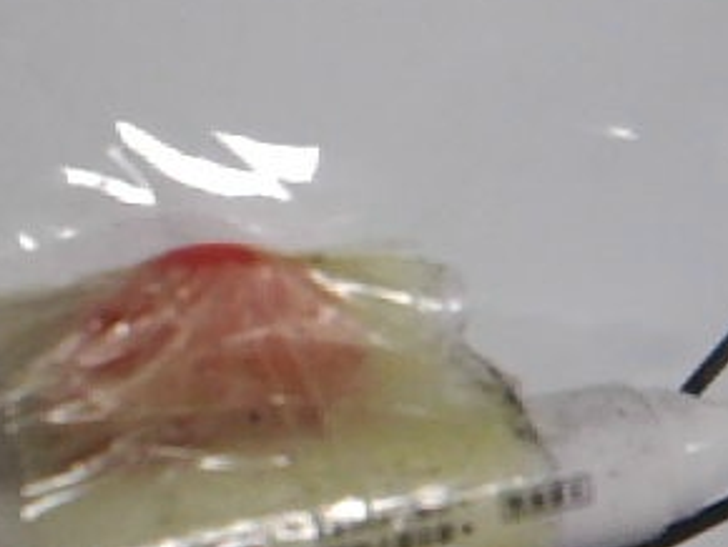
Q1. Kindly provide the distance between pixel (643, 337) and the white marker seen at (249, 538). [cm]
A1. 5.7

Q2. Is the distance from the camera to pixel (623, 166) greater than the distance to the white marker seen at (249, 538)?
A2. Yes.

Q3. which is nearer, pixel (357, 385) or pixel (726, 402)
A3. pixel (357, 385)

